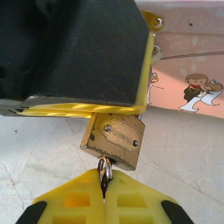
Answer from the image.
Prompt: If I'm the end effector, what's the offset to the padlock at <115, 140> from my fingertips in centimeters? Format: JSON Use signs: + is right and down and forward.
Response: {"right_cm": 0.5, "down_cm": -2.2, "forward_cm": 0.4}

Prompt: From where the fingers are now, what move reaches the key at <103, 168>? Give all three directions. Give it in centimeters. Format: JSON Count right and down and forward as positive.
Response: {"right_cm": 0.0, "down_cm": -1.0, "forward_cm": -0.1}

